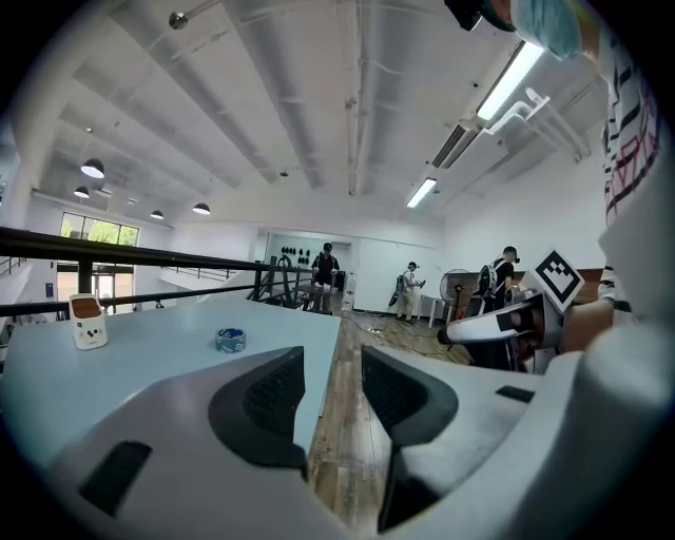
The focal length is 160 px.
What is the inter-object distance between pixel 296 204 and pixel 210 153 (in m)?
3.079

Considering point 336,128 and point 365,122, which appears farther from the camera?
point 336,128

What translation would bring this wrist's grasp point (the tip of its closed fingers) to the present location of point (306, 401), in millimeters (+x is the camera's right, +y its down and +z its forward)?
(-74, 237, 177)

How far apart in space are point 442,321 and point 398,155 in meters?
4.486

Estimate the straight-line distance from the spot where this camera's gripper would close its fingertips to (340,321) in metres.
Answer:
0.867

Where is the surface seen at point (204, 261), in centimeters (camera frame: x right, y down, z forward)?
(-87.4, -5.1, 87.6)

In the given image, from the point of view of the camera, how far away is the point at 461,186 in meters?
3.096

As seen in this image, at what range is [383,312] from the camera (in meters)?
4.555

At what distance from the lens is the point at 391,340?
8.719ft

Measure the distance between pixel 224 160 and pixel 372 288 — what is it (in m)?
5.850

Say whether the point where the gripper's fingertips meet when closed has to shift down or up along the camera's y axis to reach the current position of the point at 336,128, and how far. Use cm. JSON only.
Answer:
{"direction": "up", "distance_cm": 288.0}

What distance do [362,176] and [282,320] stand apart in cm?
427.5

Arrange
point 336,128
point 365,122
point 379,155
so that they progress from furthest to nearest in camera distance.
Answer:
point 379,155 → point 336,128 → point 365,122

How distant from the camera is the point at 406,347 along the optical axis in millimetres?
2366

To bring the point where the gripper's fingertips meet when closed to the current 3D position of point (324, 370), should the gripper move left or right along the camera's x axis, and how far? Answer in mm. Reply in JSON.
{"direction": "left", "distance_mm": 44}

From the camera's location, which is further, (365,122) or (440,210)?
(440,210)

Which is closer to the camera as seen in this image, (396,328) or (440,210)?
(396,328)

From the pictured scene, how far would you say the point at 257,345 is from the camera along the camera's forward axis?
1.649 ft

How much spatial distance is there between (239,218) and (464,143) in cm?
647.6

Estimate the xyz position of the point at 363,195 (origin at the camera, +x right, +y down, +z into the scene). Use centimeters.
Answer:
(88.8, -243.9, 500.4)

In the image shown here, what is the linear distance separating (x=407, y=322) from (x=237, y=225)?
6.402 meters

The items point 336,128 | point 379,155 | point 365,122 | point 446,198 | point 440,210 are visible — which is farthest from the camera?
point 440,210

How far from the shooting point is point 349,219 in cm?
498.4

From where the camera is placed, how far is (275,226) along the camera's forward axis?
512.6cm

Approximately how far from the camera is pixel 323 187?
201.47 inches

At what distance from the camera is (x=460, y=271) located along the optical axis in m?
3.302

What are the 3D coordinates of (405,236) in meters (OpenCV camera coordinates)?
(2.150, -1.001, 4.710)
